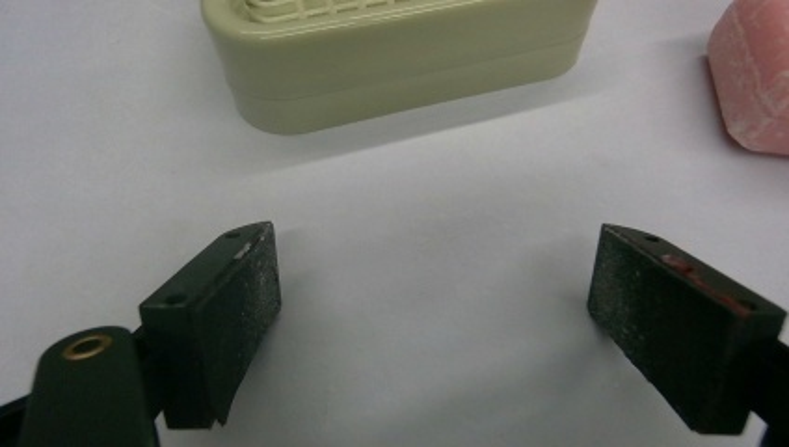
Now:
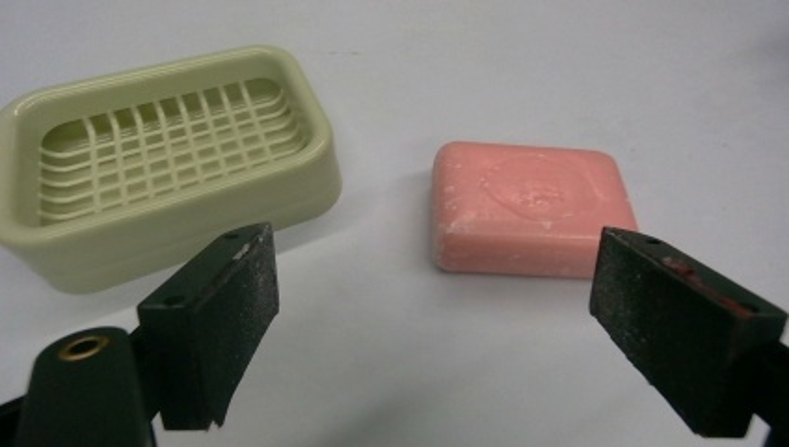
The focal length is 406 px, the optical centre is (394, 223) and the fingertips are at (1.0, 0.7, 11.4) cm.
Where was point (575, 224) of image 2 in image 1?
out of view
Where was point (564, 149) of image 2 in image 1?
out of view
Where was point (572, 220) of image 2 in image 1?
out of view
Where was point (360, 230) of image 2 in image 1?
[613, 97]
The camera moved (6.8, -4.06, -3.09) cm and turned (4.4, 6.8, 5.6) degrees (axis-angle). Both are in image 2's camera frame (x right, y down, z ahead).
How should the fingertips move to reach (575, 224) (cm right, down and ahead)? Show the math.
In image 1: out of view, so can't triangulate
Depth by eye ≈ 14.8 cm
Right of the camera = (x - centre x) * depth / focal length = (575 - 394) * 14.8 / 406 = 6.6 cm
Down from the camera = (y - centre y) * depth / focal length = (224 - 223) * 14.8 / 406 = 0.0 cm
From the fingertips = (right, down, depth) - fingertips = (6.6, 0.0, 14.8) - (1.0, 0.7, 11.4) = (5.6, -0.7, 3.4) cm
Would the fingertips close on that exact spot? no
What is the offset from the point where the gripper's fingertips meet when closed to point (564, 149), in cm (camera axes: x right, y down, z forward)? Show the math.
In image 1: out of view, so can't triangulate
Depth by eye ≈ 17.0 cm
Right of the camera = (x - centre x) * depth / focal length = (564 - 394) * 17.0 / 406 = 7.1 cm
Down from the camera = (y - centre y) * depth / focal length = (149 - 223) * 17.0 / 406 = -3.1 cm
From the fingertips = (right, down, depth) - fingertips = (7.1, -3.1, 17.0) - (1.0, 0.7, 11.4) = (6.1, -3.8, 5.6) cm
Would the fingertips close on that exact spot? no
